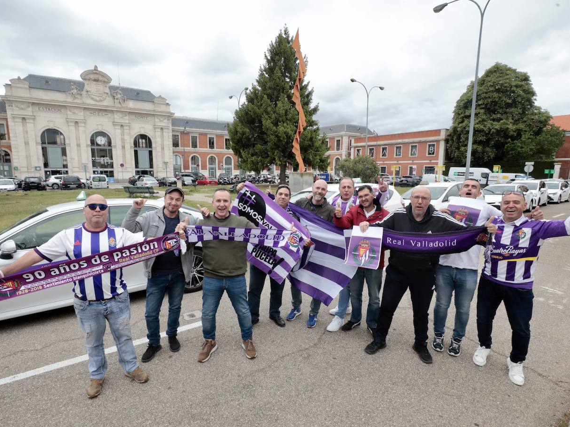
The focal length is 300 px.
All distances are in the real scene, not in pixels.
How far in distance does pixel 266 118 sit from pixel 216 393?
2570 cm

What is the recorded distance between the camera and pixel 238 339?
3.97 meters

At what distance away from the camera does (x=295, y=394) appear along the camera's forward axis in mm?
2983

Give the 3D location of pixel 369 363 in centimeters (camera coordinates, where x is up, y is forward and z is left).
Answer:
(-172, 349, -96)

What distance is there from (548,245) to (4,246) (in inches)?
490

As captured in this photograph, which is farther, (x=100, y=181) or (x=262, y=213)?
(x=100, y=181)

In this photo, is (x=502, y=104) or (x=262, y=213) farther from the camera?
(x=502, y=104)

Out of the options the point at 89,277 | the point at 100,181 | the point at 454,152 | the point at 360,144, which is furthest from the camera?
the point at 360,144

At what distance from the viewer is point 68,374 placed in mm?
3247

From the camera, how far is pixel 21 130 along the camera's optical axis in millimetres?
48663

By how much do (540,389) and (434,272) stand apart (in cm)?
145

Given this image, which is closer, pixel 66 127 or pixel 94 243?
pixel 94 243

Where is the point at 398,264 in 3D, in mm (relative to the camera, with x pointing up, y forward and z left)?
(-586, 3510, -1309)

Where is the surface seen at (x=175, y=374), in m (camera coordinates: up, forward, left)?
(-1.73, 3.27, 1.17)

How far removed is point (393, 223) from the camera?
366 cm

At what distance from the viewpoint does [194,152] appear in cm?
6781

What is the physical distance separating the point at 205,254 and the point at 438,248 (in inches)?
104

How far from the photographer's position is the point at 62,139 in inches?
2059

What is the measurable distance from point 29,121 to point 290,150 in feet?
157

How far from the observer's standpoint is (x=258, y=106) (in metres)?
27.4

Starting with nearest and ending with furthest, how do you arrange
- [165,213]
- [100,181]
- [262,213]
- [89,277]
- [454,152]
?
[89,277] → [165,213] → [262,213] → [100,181] → [454,152]

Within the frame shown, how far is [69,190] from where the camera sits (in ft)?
105

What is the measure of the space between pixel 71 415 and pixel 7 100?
63.4 metres
